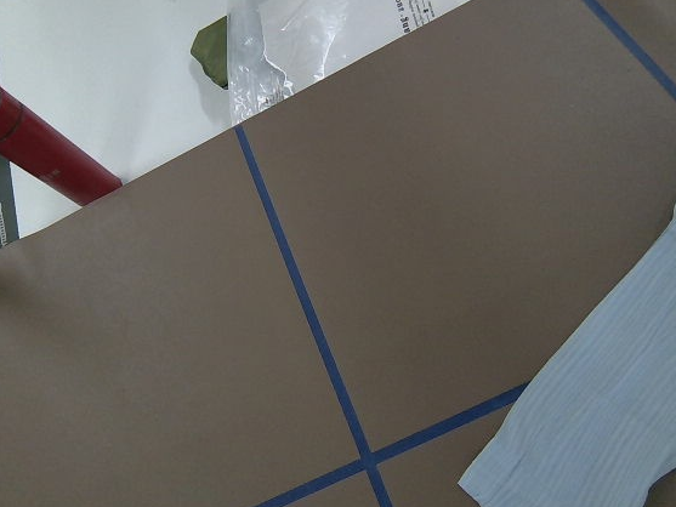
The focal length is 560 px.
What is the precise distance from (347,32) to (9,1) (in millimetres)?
721

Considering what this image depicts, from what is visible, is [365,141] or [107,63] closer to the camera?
[365,141]

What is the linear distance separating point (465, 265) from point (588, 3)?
316 mm

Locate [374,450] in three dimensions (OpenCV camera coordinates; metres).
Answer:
(0.031, 0.170, 0.491)

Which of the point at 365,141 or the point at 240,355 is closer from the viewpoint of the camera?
the point at 240,355

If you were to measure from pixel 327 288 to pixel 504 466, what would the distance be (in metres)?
0.22

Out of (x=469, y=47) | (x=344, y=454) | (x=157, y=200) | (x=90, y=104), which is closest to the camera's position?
(x=344, y=454)

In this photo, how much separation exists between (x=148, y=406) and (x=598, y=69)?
1.836 feet

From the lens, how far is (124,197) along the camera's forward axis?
669mm

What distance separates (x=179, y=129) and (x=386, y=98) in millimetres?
356

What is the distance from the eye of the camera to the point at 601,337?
473 mm

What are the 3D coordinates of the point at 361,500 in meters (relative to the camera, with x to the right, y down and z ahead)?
(0.019, 0.208, 0.479)

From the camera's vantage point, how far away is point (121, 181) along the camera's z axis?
2.684 feet

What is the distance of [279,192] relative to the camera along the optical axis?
612 mm

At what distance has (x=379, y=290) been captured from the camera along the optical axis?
1.776 feet

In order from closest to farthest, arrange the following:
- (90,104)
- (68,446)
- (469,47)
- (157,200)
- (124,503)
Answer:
(124,503) < (68,446) < (469,47) < (157,200) < (90,104)

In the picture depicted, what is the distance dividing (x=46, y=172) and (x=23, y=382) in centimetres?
25.5

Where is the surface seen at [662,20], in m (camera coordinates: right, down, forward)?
(0.323, -0.233, 0.562)

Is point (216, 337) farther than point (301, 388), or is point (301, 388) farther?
point (216, 337)

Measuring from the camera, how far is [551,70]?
22.65 inches

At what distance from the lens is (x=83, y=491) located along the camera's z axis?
0.55 m

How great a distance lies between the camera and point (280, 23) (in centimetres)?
79.6

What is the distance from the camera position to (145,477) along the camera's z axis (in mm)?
537
